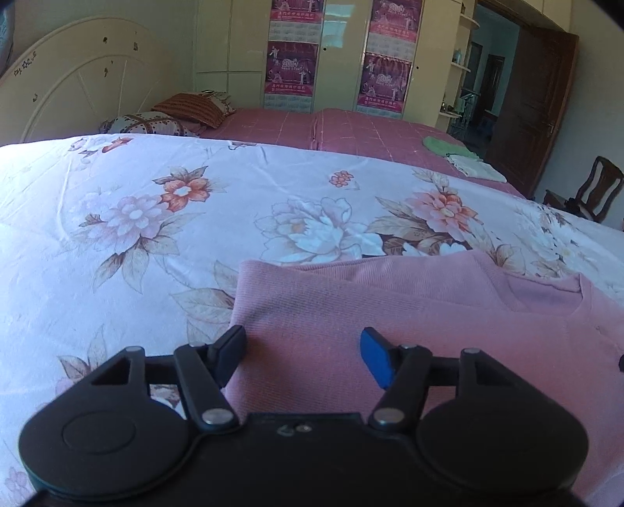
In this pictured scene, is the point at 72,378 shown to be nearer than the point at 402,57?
Yes

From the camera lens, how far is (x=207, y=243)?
0.214 metres

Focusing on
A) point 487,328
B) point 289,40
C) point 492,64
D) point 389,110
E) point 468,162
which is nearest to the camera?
point 487,328

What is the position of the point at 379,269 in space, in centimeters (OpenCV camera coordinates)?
(5.4, 0.4, 20.4)

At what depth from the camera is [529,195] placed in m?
2.196

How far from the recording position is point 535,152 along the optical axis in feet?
6.758

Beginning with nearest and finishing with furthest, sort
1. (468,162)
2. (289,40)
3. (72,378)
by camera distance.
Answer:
1. (72,378)
2. (468,162)
3. (289,40)

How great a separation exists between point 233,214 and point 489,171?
1362 mm

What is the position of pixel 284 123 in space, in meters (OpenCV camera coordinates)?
(-0.112, -0.777, 1.466)

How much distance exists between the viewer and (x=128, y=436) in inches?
1.80

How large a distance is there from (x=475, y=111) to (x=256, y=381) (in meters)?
5.218

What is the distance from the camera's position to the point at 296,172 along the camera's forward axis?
0.311 meters

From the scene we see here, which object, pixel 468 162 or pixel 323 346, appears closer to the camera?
pixel 323 346

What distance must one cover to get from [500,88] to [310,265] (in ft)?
18.242

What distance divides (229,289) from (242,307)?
0.089 feet

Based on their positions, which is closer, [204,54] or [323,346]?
[323,346]

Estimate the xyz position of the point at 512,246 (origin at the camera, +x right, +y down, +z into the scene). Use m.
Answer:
(0.232, -0.020, 0.263)

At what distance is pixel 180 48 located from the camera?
148.4 centimetres

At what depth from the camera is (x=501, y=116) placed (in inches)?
98.86

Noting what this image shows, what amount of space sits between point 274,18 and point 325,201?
2229mm

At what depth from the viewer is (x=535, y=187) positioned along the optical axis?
2.137m

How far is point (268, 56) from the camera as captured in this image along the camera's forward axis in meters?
1.807

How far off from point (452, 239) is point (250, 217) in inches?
7.50
